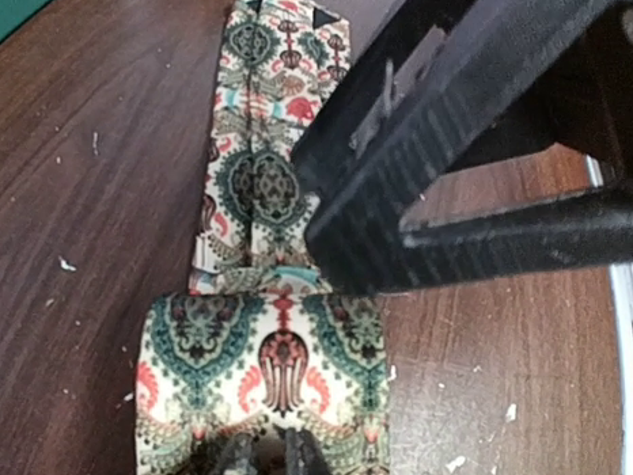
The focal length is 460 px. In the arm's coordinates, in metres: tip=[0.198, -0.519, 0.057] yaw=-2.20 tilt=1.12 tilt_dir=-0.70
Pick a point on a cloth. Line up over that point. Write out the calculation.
Cloth: pixel (262, 354)
Where the gripper would land: (252, 470)
Offset right in the picture: about -0.004 m
Offset up in the picture: about 0.018 m
Picture right, in the arm's axes = (cos(yaw), sin(yaw)) = (cos(-2.20), sin(-2.20)) = (-0.589, -0.808)
Picture up, in the arm's axes = (-sin(yaw), cos(yaw)) = (0.808, -0.589)
Move = offset right * picture right + offset up * picture up = -0.004 * (-0.589, -0.808) + 0.018 * (0.808, -0.589) = (0.017, -0.007) m
Goal = tip + move = (0.198, -0.519) + (0.017, -0.007) = (0.215, -0.526) m
Distance to move = sqrt(0.017^2 + (-0.007)^2) = 0.018 m
Lined up before moving (within 0.02 m)? 0.018 < 0.02, so yes
